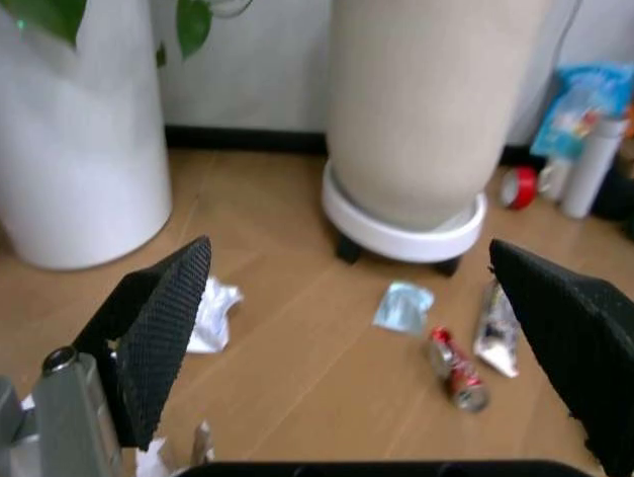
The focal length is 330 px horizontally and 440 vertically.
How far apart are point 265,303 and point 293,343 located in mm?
102

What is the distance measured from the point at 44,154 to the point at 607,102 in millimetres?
1442

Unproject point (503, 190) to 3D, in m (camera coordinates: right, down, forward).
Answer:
(0.579, -0.110, 1.025)

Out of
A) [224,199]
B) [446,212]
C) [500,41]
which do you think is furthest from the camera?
[224,199]

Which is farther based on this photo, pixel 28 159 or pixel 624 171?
pixel 624 171

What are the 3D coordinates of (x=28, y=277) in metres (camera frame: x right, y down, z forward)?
(-0.611, 0.063, 0.689)

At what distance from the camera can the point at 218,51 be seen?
1035 mm

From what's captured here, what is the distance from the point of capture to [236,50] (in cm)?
103.5

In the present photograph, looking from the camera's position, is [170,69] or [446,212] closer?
[446,212]

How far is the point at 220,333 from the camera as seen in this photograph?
1.935ft

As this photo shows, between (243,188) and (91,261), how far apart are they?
41.2cm

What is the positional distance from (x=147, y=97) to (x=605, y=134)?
117.1cm

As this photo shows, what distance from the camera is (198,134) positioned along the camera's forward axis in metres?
1.129

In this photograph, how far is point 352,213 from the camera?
2.385 ft

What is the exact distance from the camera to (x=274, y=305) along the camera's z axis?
0.683 m

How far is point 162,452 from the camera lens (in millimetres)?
478

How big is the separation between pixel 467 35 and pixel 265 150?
768 mm

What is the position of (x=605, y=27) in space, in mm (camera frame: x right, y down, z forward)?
(915, -501, 1049)

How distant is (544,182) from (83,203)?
125.9 centimetres

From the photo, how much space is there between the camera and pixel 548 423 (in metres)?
0.550

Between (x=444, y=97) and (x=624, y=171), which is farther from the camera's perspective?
(x=624, y=171)

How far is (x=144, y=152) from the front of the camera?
0.719 metres

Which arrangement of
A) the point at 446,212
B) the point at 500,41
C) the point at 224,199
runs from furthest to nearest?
the point at 224,199, the point at 446,212, the point at 500,41
